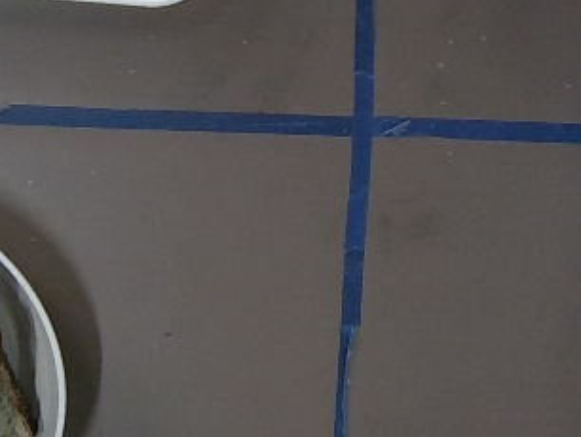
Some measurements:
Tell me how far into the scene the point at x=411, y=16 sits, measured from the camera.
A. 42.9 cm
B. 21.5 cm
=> A
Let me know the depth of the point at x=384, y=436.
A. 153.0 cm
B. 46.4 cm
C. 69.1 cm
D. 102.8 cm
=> B
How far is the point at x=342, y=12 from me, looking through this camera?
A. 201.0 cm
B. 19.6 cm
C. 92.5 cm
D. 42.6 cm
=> D
